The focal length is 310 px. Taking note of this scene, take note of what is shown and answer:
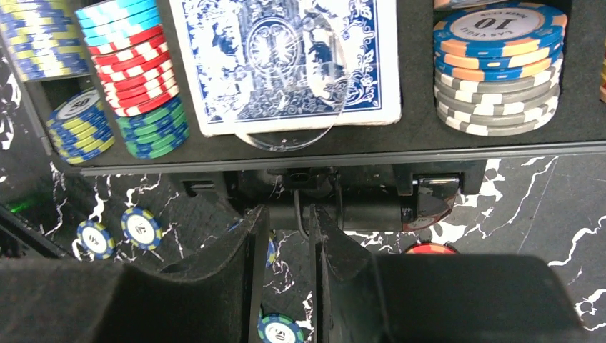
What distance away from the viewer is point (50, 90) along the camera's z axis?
7.03 inches

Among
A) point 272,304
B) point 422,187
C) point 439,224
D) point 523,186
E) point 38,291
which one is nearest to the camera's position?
point 38,291

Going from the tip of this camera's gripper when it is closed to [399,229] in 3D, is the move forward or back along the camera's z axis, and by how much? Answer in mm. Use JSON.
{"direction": "forward", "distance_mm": 28}

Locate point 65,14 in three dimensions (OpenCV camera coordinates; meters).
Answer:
(-0.116, -0.078, 0.149)

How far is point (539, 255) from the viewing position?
17.8 cm

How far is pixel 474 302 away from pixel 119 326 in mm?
41

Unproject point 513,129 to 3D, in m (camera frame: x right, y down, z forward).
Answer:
(0.070, -0.015, 0.102)

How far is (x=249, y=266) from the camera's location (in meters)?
0.10

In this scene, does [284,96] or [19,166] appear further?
[19,166]

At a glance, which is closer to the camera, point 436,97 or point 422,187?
point 436,97

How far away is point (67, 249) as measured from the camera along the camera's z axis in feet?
1.01

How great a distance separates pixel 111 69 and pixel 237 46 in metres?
0.06

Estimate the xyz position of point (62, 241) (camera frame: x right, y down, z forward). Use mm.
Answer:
(-240, 66, 305)

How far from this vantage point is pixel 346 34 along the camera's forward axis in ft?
0.37

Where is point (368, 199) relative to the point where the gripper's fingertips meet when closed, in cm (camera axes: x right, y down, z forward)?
(4.5, -0.3, 2.7)

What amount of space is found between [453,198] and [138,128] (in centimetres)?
15.4

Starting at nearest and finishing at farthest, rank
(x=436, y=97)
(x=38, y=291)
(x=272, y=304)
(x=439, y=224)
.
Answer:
(x=38, y=291) < (x=436, y=97) < (x=439, y=224) < (x=272, y=304)

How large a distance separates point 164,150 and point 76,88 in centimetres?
9.1

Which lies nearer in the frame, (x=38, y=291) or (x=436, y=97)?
(x=38, y=291)

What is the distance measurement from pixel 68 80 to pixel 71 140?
4.7 cm

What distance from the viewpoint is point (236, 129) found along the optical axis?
0.460 ft

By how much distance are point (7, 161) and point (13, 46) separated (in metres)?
0.20

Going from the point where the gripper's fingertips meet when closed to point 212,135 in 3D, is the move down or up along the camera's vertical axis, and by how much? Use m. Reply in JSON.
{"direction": "up", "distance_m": 0.036}

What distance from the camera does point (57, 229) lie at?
300 mm

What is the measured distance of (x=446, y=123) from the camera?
119 mm

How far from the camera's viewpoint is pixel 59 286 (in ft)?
0.10

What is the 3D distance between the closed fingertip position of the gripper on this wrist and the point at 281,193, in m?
0.06
